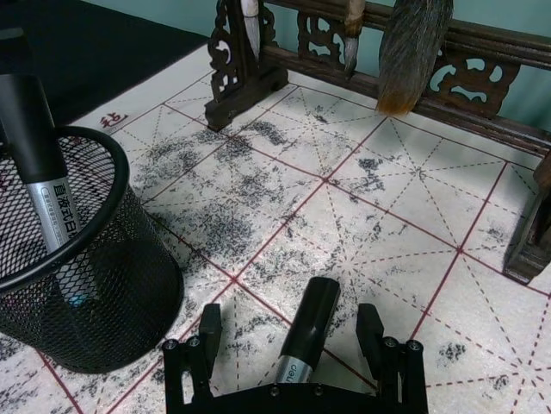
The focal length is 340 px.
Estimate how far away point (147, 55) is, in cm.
39.7
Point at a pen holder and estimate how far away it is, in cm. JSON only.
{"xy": [104, 294], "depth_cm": 14.2}
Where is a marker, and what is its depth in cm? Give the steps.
Pixel: (303, 349)
Edge pixels: (291, 326), (326, 338)
Span in the image = √((326 - 291)² + (338 - 326)²) = 37 px
True span ≈ 1.8 cm
Distance = focal length · true span / span in the image = 340 · 1.8 / 37 = 16.5 cm
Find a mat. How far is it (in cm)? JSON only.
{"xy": [405, 216], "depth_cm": 22.7}
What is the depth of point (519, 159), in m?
0.253
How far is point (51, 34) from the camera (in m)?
0.452
